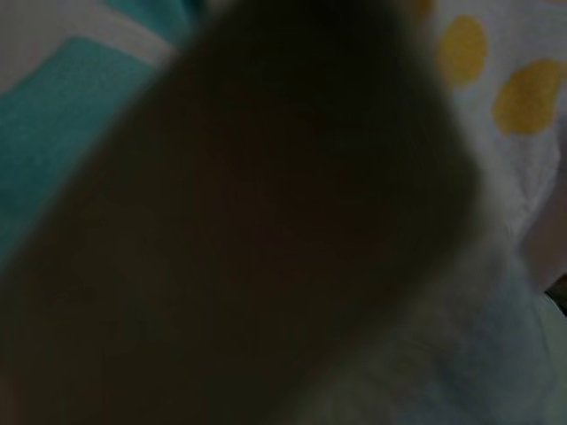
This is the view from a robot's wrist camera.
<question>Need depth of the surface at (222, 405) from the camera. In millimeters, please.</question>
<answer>Roughly 77 millimeters from the viewpoint.</answer>
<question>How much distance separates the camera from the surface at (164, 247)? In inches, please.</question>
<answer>About 3.3 inches.</answer>
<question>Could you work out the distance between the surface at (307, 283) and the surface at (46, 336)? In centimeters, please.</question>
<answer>That's roughly 5.9 centimeters.</answer>
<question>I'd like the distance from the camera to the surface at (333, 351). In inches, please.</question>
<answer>Looks like 3.1 inches.</answer>
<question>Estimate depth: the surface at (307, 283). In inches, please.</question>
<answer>3.3 inches.</answer>
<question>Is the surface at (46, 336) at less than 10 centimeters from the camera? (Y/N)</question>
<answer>Y</answer>
